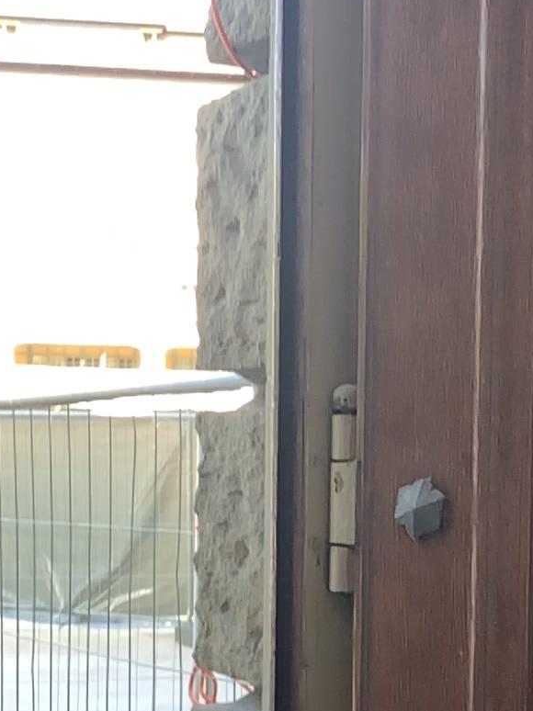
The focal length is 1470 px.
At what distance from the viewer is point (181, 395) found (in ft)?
8.28

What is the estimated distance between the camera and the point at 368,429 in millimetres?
1587

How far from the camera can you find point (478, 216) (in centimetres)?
152

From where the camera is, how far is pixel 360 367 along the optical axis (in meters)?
1.60

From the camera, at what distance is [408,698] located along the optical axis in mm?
1530

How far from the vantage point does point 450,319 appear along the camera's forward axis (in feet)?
5.02

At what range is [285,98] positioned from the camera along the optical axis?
172 centimetres

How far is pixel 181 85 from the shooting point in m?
2.55
